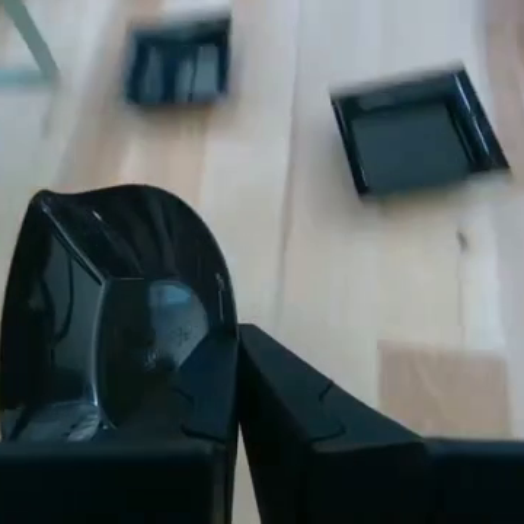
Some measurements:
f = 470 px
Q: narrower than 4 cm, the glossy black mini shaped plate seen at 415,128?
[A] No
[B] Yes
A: A
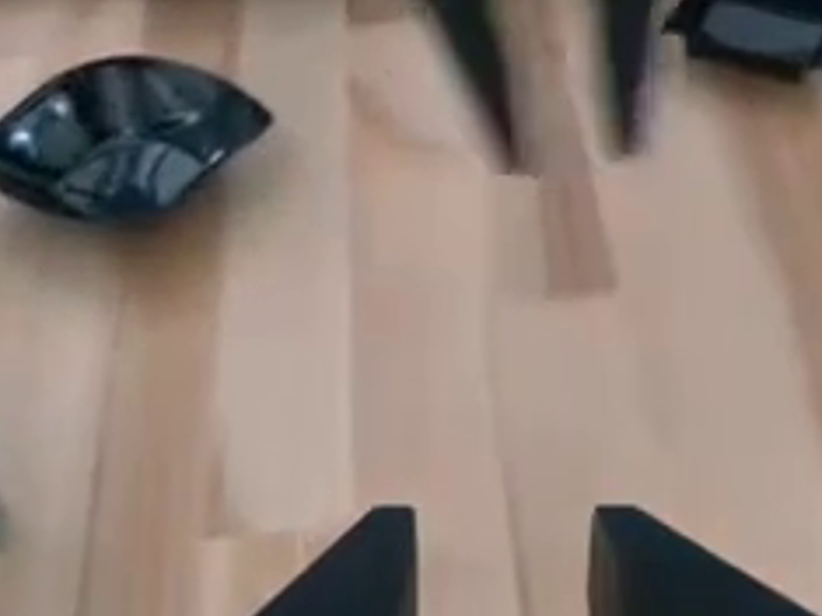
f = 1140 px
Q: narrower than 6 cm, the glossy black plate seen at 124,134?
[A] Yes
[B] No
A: B
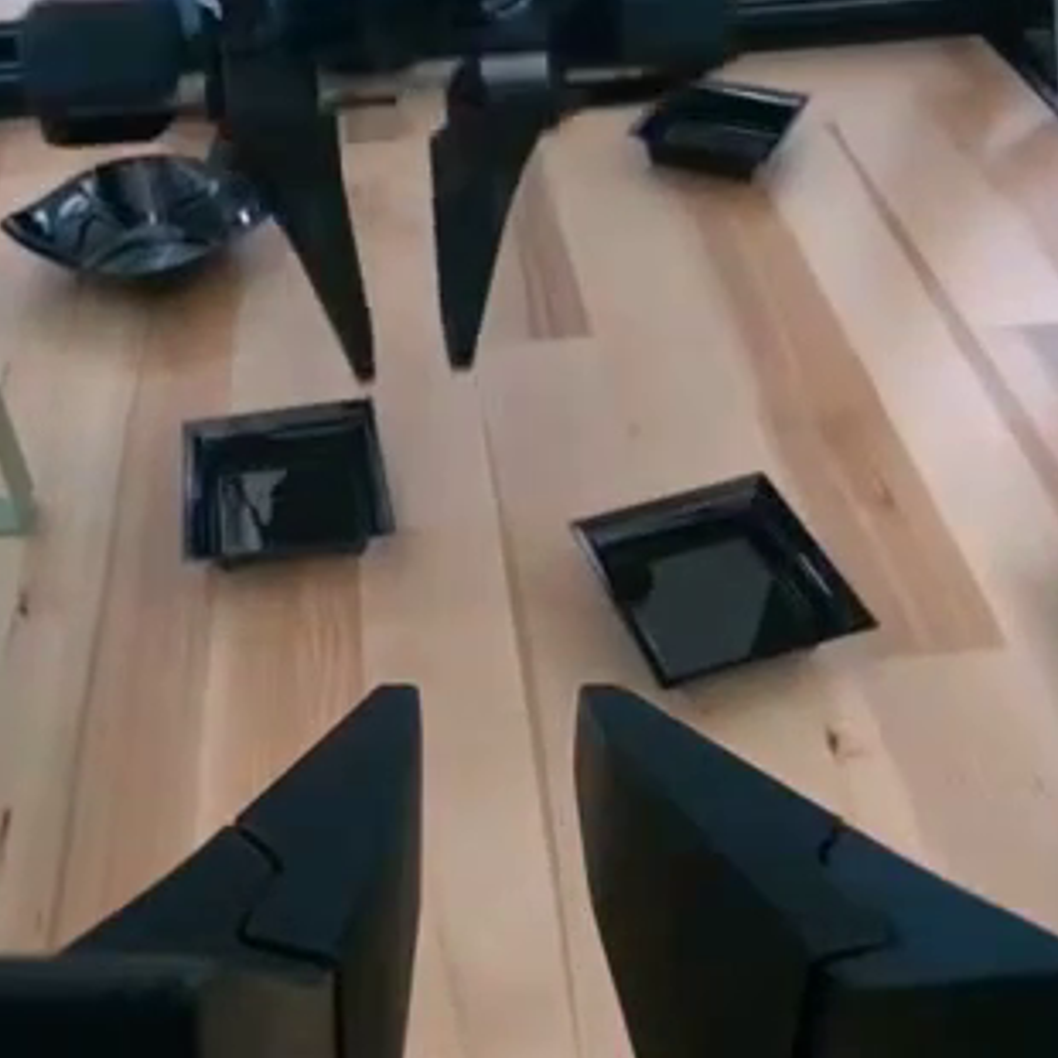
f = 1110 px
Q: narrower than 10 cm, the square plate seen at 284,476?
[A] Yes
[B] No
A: A
